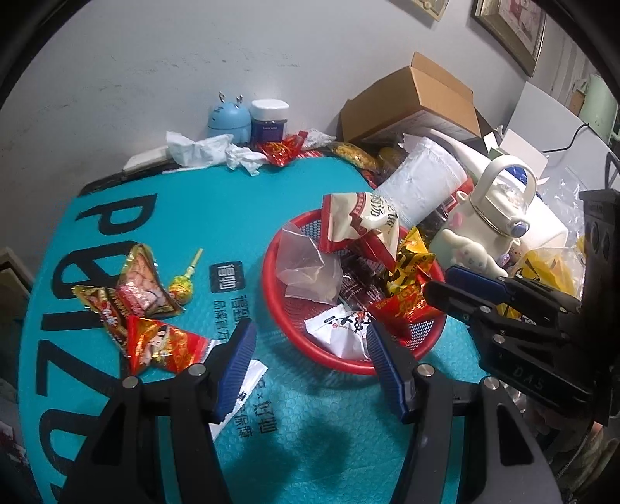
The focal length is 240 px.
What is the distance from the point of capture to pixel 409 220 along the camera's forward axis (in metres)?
0.311

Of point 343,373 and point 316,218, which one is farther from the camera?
point 316,218

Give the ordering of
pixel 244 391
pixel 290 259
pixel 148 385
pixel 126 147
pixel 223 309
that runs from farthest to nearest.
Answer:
1. pixel 126 147
2. pixel 223 309
3. pixel 290 259
4. pixel 244 391
5. pixel 148 385

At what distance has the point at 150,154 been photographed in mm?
355

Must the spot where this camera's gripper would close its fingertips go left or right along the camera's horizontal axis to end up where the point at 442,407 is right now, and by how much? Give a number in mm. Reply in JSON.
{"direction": "right", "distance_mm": 41}

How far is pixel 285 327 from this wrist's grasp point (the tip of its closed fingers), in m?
0.043

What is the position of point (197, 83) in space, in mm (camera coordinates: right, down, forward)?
(-209, -336, 315)

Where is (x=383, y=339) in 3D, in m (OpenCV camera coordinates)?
(0.033, 0.034, 0.098)

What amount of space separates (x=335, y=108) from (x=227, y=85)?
0.249 meters

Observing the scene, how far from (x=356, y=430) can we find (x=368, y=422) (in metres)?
0.014

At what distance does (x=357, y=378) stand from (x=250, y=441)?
0.115 meters

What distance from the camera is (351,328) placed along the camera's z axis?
17.5 cm

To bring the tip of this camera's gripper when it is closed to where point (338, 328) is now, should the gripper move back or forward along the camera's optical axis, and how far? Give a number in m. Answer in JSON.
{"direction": "forward", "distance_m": 0.049}

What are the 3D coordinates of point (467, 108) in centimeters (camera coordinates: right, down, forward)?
(34.1, -33.2, 34.6)

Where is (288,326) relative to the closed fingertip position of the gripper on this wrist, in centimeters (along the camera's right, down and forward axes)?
(-1.4, 1.2, 3.8)

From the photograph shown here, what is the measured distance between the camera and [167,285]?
9.02 inches

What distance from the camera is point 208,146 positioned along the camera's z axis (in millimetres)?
350

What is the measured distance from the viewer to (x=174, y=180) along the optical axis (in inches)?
13.46

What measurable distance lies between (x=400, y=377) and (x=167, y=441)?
0.660 feet

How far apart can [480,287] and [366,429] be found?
0.157m

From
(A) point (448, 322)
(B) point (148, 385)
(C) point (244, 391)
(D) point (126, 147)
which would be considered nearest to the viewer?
(B) point (148, 385)

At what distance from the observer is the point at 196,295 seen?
23.0 cm

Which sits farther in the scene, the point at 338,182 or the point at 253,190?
the point at 338,182

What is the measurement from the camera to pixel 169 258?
25.1 cm

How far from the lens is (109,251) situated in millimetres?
239

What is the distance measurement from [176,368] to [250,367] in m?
0.067
